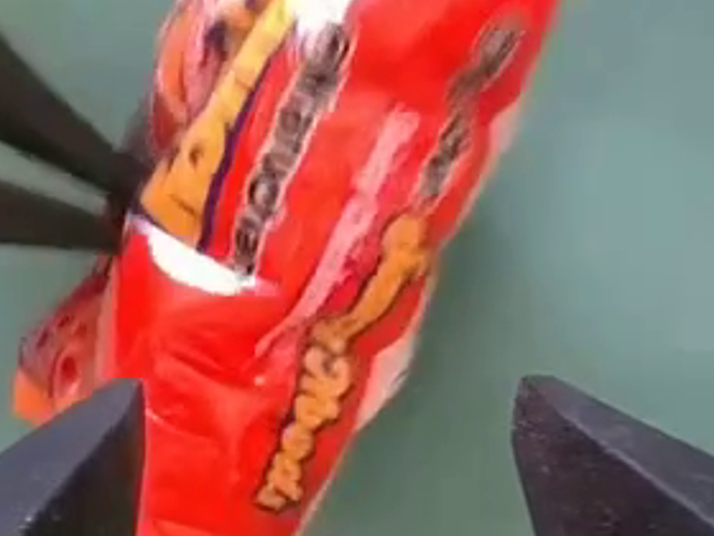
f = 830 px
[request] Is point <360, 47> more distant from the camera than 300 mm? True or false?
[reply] false
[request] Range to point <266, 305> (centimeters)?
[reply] 14.2 cm
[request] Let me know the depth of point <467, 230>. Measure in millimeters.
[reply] 191 mm
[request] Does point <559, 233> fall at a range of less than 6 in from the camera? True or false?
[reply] false
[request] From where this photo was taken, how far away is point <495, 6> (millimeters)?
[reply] 133 mm
